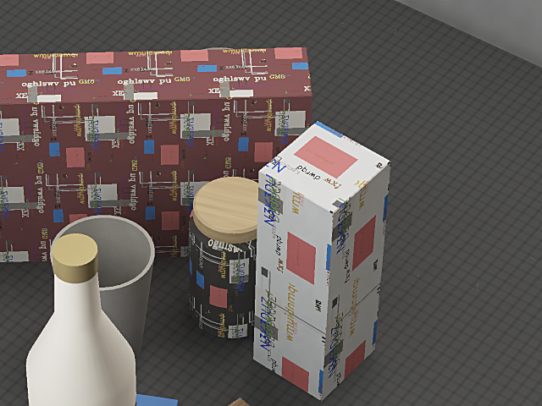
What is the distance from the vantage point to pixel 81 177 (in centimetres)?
185.6

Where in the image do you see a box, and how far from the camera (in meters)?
[319, 258], 1.714 meters

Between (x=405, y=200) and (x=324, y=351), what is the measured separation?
0.813ft

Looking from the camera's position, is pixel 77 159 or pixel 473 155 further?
pixel 473 155

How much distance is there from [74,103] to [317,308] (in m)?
0.251

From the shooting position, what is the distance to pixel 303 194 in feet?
5.523

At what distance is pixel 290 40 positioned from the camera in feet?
6.991

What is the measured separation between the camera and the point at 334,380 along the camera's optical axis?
1.823 metres

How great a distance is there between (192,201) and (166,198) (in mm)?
22

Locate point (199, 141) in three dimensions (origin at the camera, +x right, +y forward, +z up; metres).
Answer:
(-0.057, 1.837, 0.049)

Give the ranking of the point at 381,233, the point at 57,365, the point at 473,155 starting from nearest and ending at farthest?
the point at 57,365 → the point at 381,233 → the point at 473,155

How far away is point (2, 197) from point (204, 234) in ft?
0.603

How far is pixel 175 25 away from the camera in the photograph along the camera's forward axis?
2.141 metres

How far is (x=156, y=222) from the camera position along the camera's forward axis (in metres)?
1.899

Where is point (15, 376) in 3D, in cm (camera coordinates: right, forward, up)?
(-20.4, 183.3, -13.9)

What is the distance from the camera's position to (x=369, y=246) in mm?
1754

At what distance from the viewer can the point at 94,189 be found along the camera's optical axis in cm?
186.6

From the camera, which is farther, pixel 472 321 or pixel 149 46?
pixel 149 46
